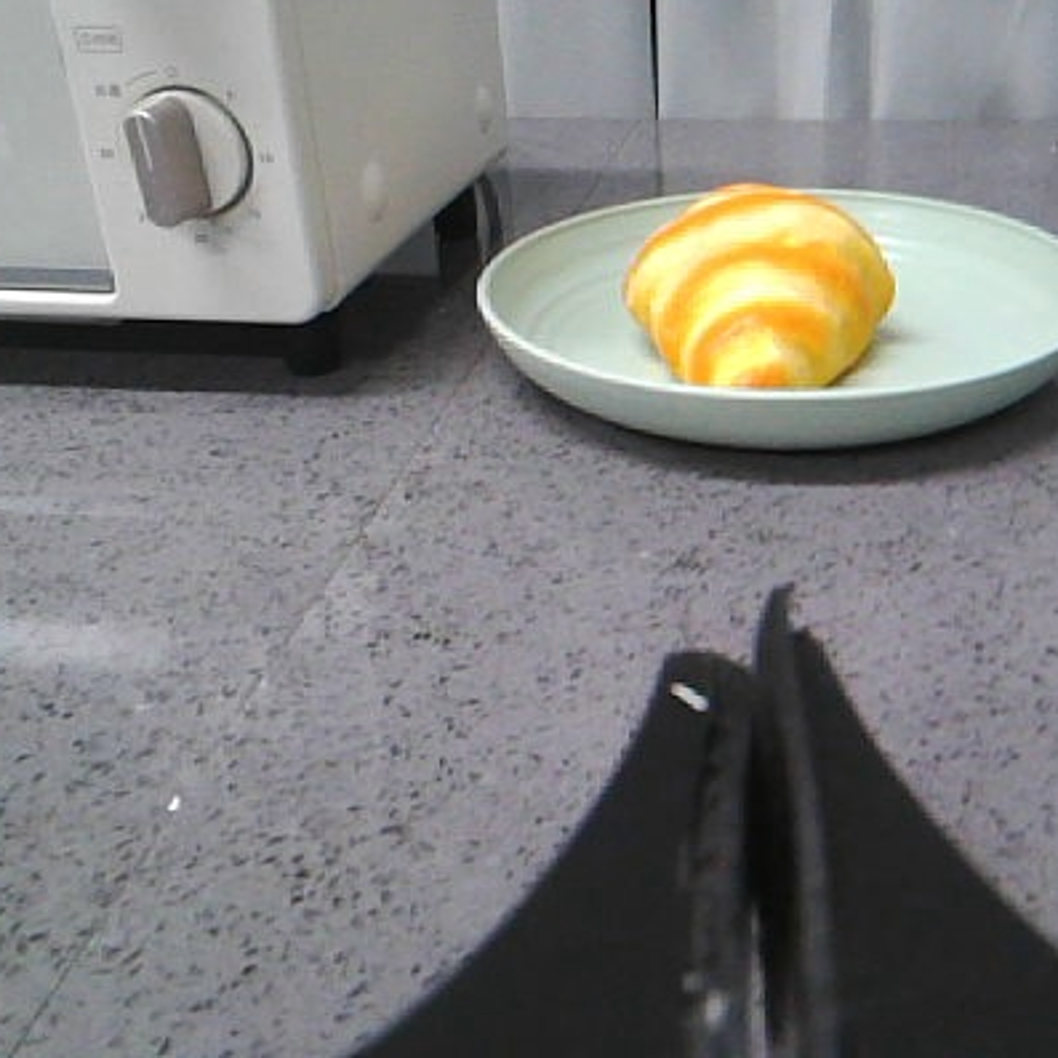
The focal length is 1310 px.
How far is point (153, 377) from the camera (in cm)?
42.0
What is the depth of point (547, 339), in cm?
42.0
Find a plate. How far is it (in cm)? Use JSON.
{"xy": [1000, 299], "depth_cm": 44.8}
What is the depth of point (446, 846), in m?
0.230
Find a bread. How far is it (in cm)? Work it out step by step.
Position in the image: (763, 286)
Opposite edges: (669, 362), (857, 222)
Size in pixels = sqrt((857 - 669)**2 + (362 - 222)**2) = 234 px
Real size ~ 7.4 cm
Depth = focal length * real size / size in pixels = 1310 * 7.4 / 234 = 41.4 cm
